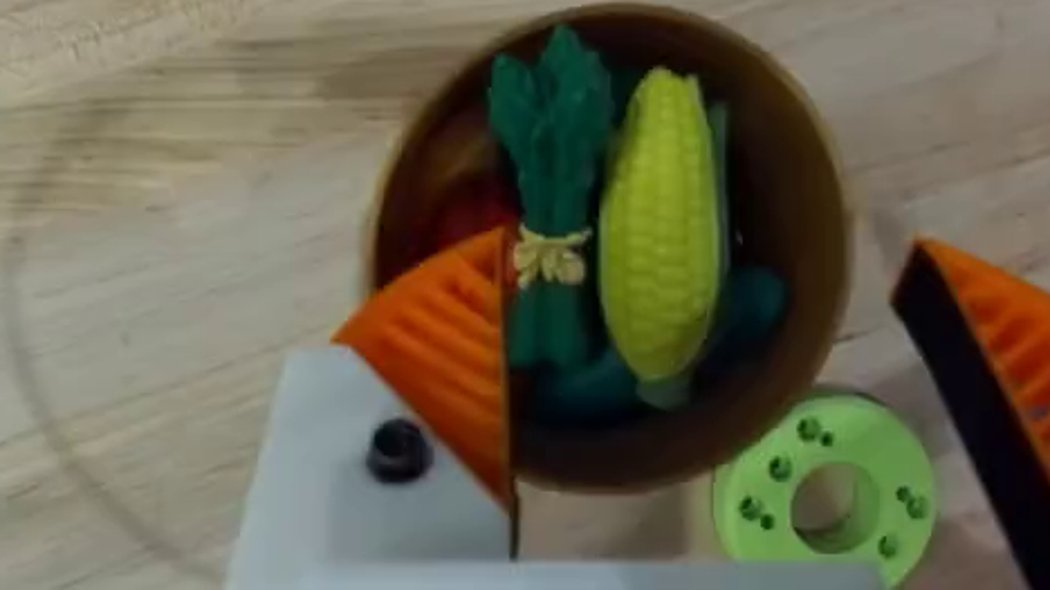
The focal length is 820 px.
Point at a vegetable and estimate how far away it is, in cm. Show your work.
Pixel: (658, 220)
Edge pixels: (660, 68), (660, 407)
Span in the image = 407 − 68 = 339 px
True span ≈ 10.7 cm
Depth = focal length × true span / span in the image = 820 × 10.7 / 339 = 25.9 cm
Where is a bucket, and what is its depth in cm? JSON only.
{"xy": [804, 164], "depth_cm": 26.5}
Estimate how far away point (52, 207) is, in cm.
31.6
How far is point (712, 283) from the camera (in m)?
0.246
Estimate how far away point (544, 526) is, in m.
0.325
